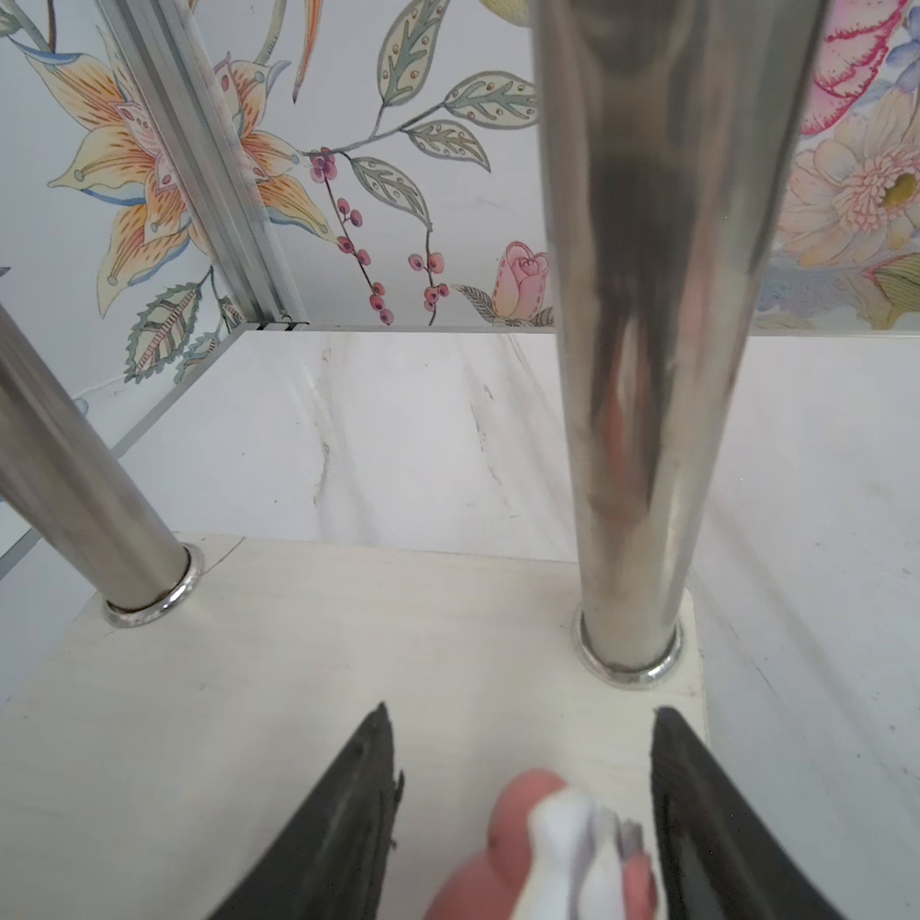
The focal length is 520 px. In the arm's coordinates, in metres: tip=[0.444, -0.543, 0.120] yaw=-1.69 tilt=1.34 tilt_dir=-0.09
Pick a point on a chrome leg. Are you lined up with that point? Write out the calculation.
Chrome leg: pixel (639, 399)
Spot straight below the gripper: (553, 894)
Gap right in the image: about 0.026 m
Gap up in the image: about 0.030 m
Image right, in the arm's axes = (cos(yaw), sin(yaw)) = (cos(-1.69), sin(-1.69)) = (-0.119, -0.993)
Image up, in the arm's axes = (-sin(yaw), cos(yaw)) = (0.993, -0.119)
Move = gap right * image right + gap up * image up = 0.026 * (-0.119, -0.993) + 0.030 * (0.993, -0.119) = (0.027, -0.029) m
Target = tip + move = (0.444, -0.543) + (0.027, -0.029) = (0.471, -0.572) m
Length of the move = sqrt(0.027^2 + (-0.029)^2) = 0.040 m
Lined up (within 0.02 m)? 0.040 >= 0.02, so no
